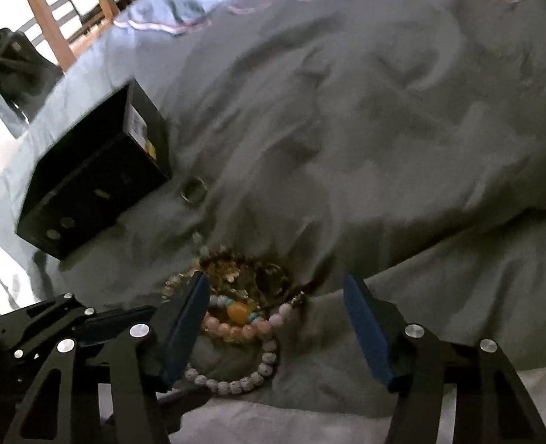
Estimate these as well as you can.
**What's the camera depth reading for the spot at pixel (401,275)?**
12.4 cm

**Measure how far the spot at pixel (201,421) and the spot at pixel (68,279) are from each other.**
18.6 cm

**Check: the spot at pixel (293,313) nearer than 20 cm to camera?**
Yes

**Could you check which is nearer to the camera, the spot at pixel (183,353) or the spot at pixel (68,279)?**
The spot at pixel (183,353)

